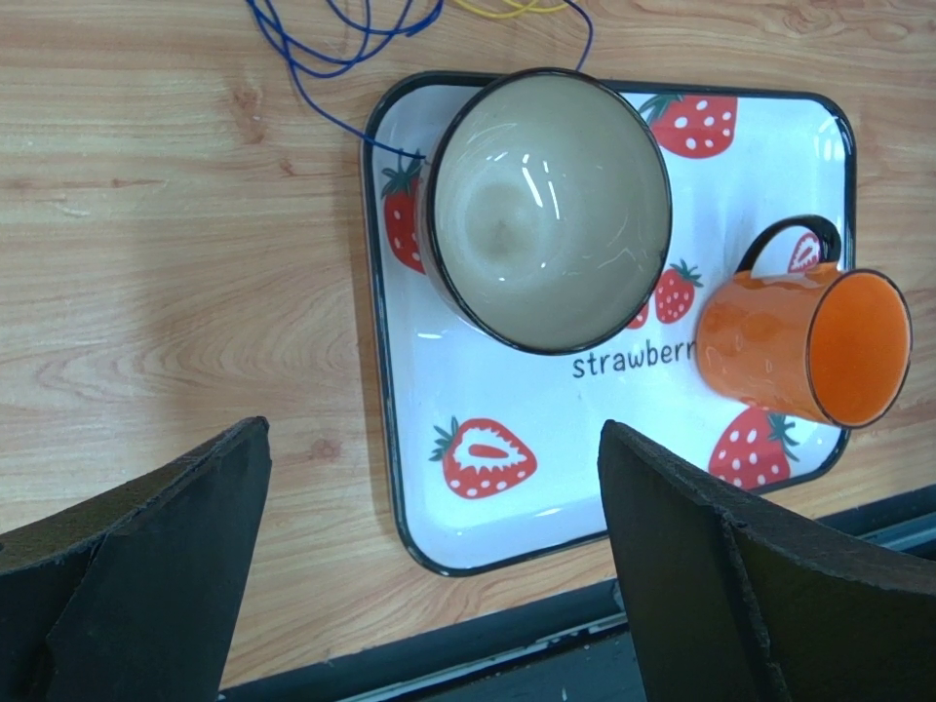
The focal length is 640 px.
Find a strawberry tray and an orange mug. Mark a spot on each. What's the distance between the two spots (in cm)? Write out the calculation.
Strawberry tray: at (499, 410), depth ≈ 36.2 cm
Orange mug: at (802, 332), depth ≈ 33.6 cm
Gap in the image plane ≈ 16.5 cm
Depth gap = 36.2 − 33.6 = 2.6 cm
Distance = √(gap in the image plane² + depth gap²) = √(16.5² + 2.6²) = 16.7 cm
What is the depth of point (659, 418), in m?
0.408
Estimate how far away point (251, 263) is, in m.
0.306
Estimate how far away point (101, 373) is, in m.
0.285
